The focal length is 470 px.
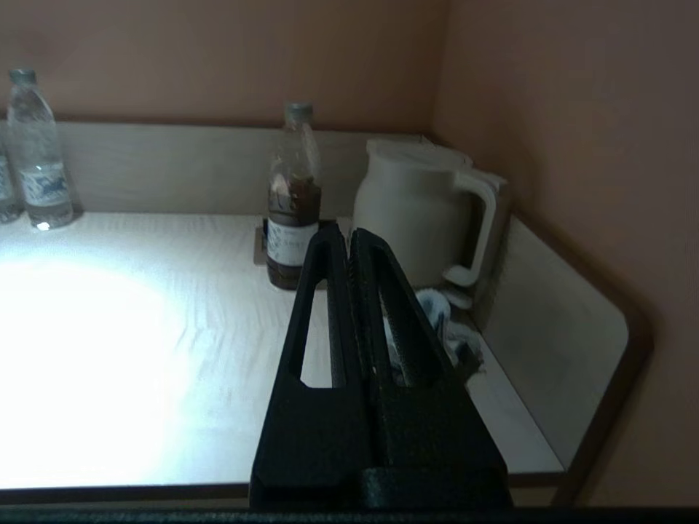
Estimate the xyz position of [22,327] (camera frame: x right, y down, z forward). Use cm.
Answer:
(-35.8, 7.2, 48.4)

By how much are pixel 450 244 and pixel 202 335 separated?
0.294 meters

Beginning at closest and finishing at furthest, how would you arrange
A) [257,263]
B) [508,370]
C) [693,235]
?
[693,235] → [508,370] → [257,263]

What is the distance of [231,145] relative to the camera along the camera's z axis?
739mm

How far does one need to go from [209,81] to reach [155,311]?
1.231 feet

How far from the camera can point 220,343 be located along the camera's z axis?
50.0 cm

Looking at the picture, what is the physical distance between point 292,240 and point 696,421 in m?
0.409

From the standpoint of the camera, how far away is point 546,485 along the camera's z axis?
1.331ft

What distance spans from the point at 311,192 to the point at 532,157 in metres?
0.240

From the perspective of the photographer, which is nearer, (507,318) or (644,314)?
(644,314)

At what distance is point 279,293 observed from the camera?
1.961 ft

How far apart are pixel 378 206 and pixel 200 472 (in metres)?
0.324

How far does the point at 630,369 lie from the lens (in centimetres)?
35.1

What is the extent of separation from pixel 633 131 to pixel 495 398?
0.264 metres

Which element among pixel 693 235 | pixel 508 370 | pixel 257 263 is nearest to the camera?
pixel 693 235

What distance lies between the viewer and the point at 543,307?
43.7 cm

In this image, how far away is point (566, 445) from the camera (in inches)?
15.99

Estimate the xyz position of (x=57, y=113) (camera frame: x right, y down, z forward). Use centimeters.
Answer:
(-45.6, -23.3, 69.6)

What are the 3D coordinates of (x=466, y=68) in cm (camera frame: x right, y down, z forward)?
(15.5, -26.0, 64.1)

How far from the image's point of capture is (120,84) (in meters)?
0.689

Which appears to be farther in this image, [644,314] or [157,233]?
[157,233]

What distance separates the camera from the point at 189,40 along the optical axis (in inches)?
26.51

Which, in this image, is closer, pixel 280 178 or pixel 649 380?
pixel 649 380
